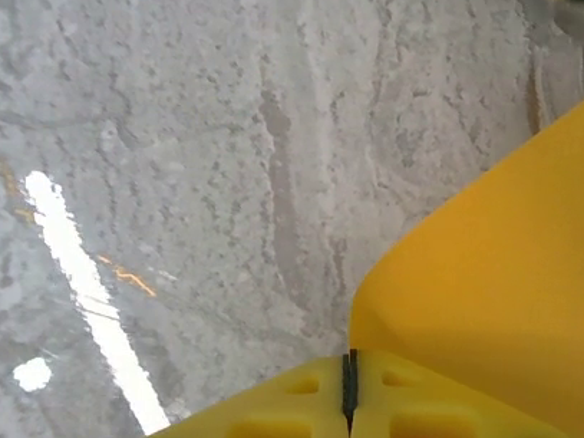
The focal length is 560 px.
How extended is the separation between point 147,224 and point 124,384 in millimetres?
33

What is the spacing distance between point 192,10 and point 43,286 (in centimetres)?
6.9

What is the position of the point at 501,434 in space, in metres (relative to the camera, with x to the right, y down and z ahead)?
(0.024, 0.025, 0.065)

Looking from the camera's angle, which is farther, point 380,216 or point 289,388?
point 380,216

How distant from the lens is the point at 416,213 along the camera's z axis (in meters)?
0.12

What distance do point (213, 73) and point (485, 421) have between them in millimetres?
91

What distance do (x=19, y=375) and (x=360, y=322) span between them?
72 mm

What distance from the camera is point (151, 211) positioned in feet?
0.41

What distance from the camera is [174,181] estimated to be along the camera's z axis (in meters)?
0.12

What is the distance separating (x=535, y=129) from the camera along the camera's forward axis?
0.380ft

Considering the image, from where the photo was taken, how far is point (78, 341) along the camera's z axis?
0.403ft

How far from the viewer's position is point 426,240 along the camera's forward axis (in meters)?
0.11

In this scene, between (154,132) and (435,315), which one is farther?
(154,132)

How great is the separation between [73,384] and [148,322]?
1.9 cm

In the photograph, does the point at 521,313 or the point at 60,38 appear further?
the point at 60,38

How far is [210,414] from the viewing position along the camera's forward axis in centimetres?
7.5

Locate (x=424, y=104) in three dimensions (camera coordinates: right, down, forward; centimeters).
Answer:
(2.9, -2.5, 11.9)

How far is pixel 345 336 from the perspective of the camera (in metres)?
0.12

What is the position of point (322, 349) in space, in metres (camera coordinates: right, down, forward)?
(0.006, 0.026, 0.116)

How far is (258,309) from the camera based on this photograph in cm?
11.9
